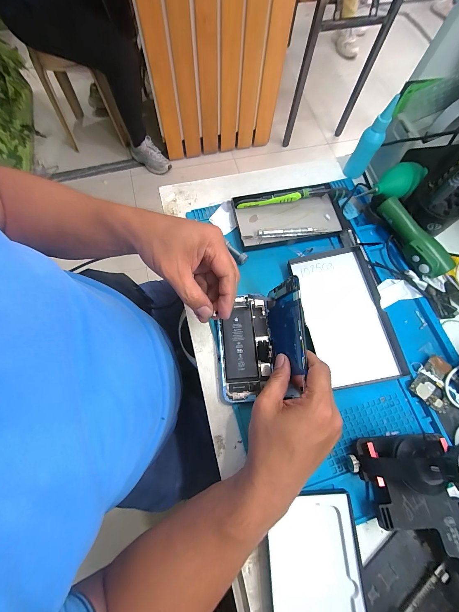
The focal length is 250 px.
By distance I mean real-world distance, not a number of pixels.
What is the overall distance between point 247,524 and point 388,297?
0.343 meters

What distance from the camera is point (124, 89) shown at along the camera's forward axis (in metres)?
1.324

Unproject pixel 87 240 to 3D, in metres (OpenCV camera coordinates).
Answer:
(-0.171, -0.078, 0.297)

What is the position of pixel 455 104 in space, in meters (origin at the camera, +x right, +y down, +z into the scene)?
(0.347, -0.308, 0.394)

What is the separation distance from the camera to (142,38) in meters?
1.134

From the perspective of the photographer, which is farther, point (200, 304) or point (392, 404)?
point (392, 404)

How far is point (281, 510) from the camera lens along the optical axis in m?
0.224

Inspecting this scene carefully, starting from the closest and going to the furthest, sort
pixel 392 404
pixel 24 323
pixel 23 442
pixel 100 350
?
pixel 23 442 < pixel 24 323 < pixel 100 350 < pixel 392 404

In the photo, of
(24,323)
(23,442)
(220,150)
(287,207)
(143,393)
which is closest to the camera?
(23,442)

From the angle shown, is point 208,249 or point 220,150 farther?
point 220,150

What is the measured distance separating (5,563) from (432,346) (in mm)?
486

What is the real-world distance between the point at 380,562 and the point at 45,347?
16.19 inches

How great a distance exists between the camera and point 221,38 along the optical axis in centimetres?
110.7

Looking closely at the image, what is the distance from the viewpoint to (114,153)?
5.253 ft

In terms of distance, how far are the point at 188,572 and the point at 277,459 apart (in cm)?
13.9

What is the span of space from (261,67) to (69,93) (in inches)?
49.09

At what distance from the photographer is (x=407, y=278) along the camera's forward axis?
14.92 inches

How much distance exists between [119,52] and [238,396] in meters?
1.552

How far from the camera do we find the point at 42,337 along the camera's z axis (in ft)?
0.655

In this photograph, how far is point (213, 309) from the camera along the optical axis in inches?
11.33

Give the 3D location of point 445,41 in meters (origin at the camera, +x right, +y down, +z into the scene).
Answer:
(0.285, -0.349, 0.342)

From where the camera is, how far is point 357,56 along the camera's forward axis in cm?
188.0

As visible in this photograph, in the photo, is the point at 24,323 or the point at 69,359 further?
the point at 69,359
